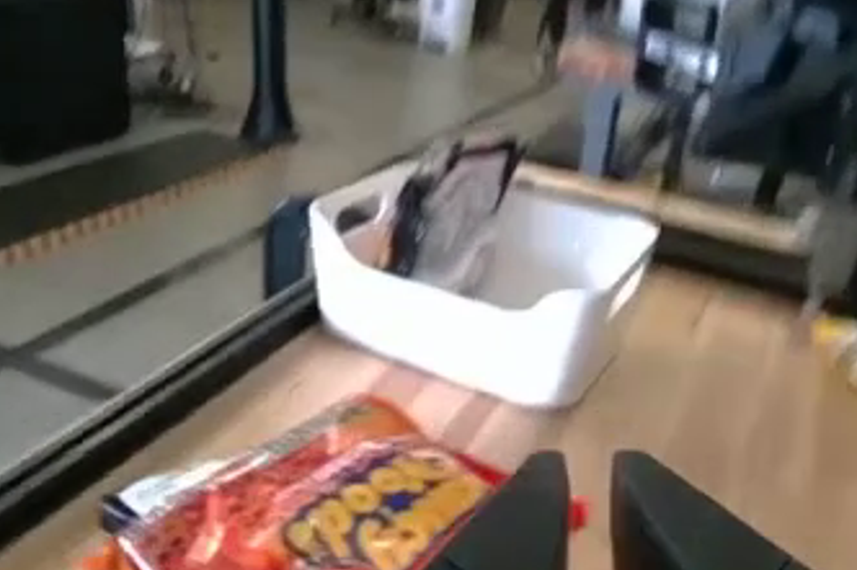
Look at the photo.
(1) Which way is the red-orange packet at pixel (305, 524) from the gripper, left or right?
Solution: left
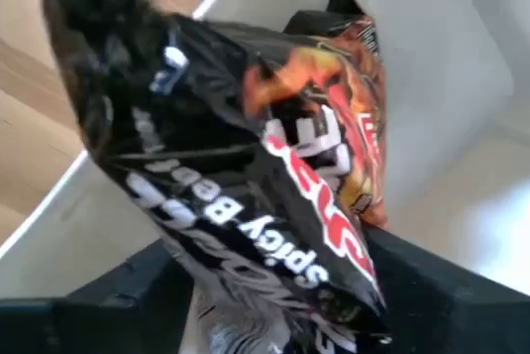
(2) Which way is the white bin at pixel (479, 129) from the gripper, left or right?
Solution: right
